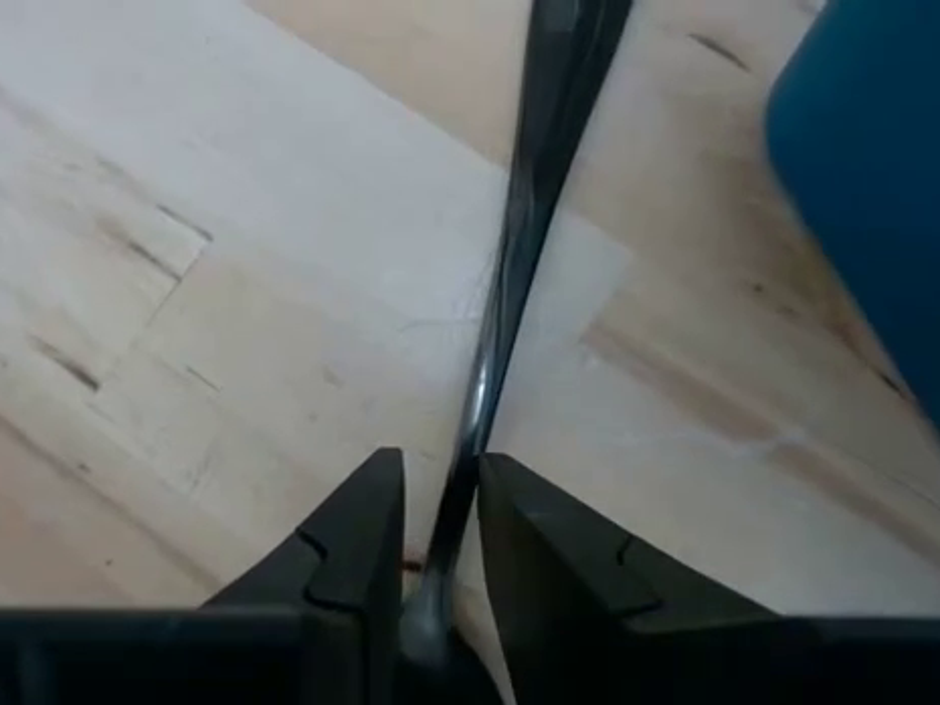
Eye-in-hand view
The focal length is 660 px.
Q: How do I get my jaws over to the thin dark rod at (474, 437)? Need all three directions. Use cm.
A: 0.7 cm to the right, 0.0 cm up, 1.6 cm forward.
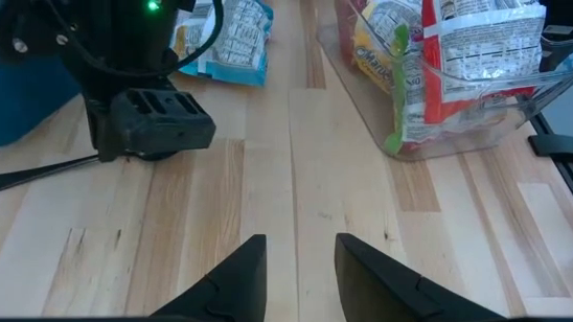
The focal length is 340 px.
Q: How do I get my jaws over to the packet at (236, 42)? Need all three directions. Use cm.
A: 5.1 cm to the left, 8.1 cm up, 28.4 cm forward.
